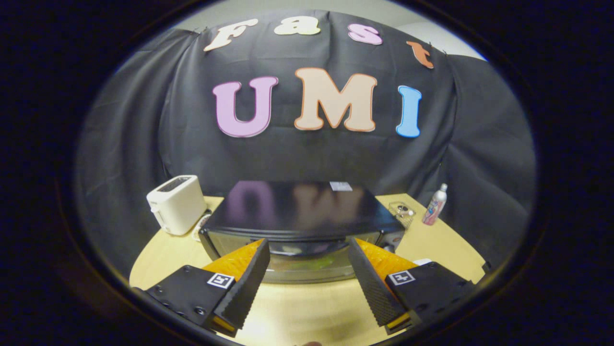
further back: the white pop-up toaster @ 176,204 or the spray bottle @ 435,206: the spray bottle
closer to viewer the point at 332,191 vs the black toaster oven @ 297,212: the black toaster oven @ 297,212
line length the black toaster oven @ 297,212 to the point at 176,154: 76.2 centimeters
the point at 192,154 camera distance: 58.2 centimeters
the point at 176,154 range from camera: 57.0 centimeters
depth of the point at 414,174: 71.5 centimeters
